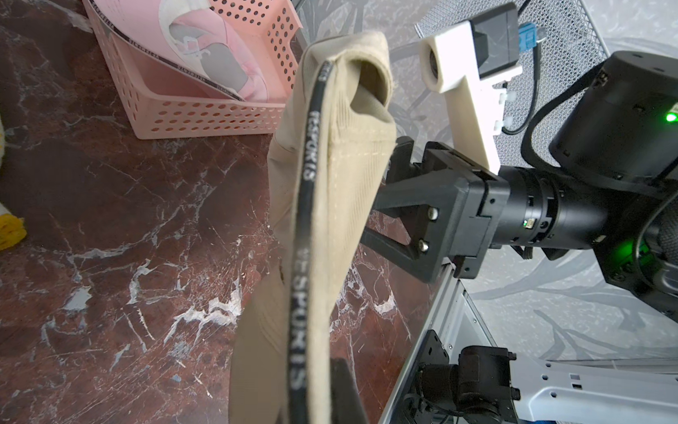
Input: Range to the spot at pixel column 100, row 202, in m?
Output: Looks like 0.254 meters.
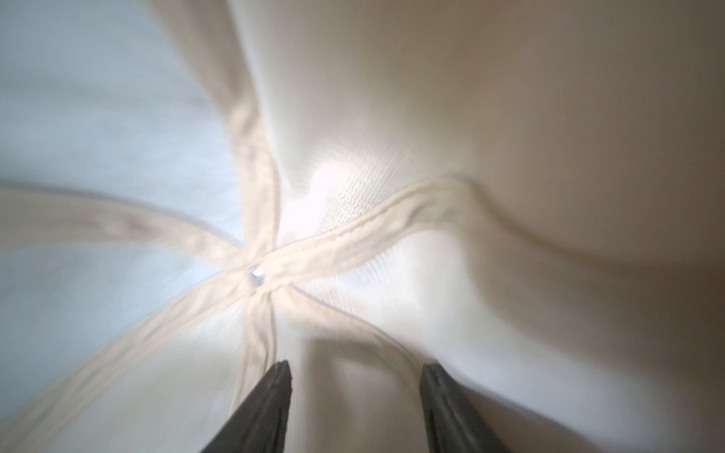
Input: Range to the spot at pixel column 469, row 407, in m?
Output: Looks like 0.070 meters.
